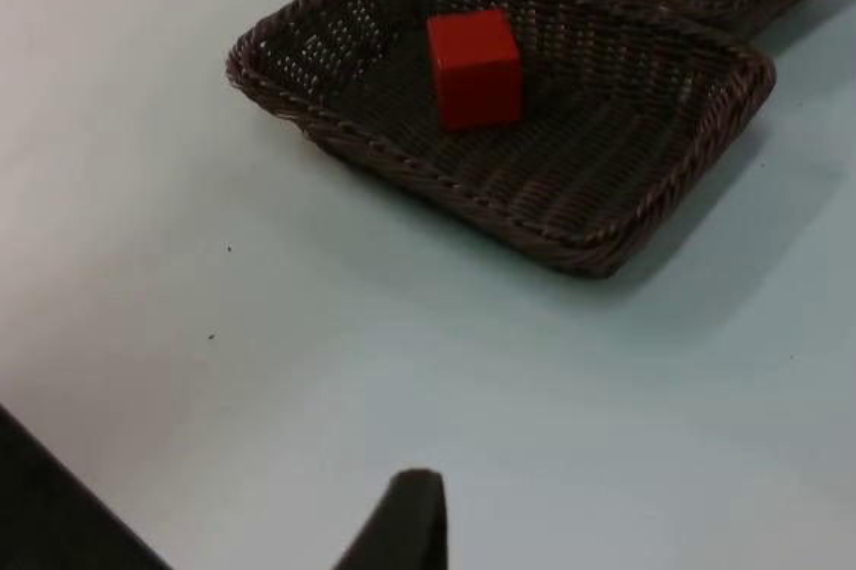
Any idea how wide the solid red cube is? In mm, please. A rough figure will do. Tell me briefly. roughly 51 millimetres
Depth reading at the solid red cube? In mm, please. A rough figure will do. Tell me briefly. About 547 millimetres from the camera.
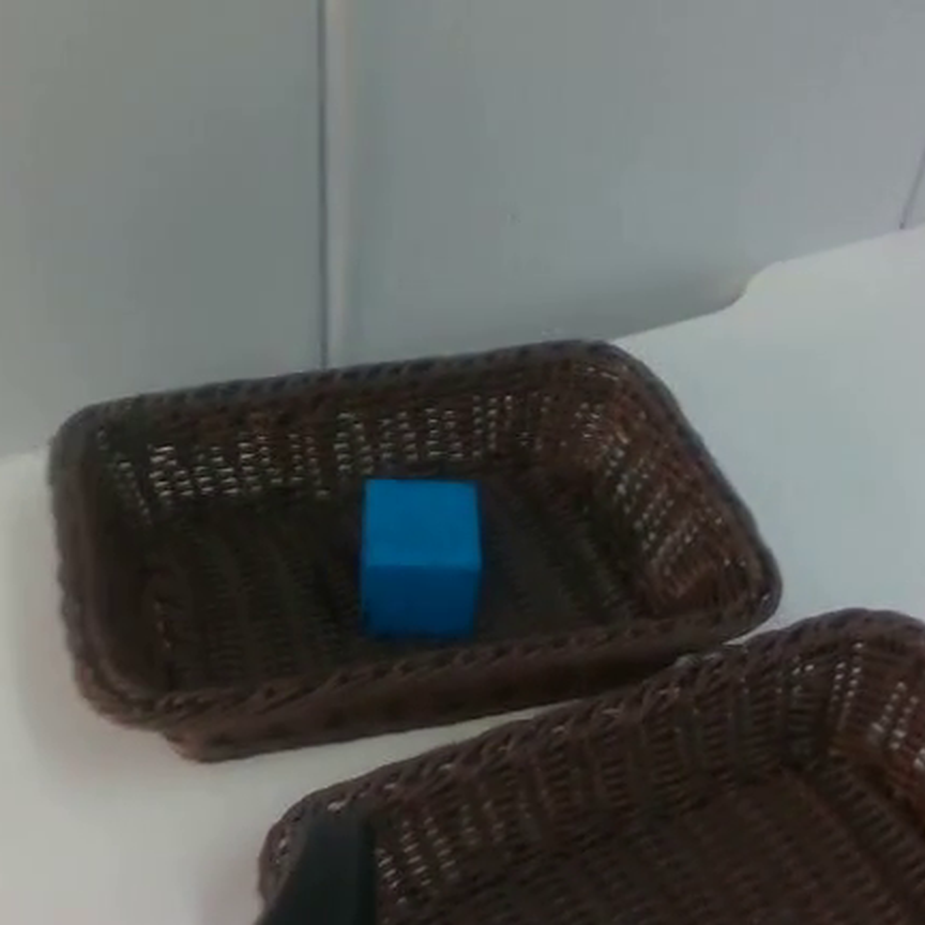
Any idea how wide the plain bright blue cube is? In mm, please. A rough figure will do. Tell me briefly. roughly 49 millimetres
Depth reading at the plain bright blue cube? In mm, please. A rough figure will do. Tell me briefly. About 558 millimetres from the camera.
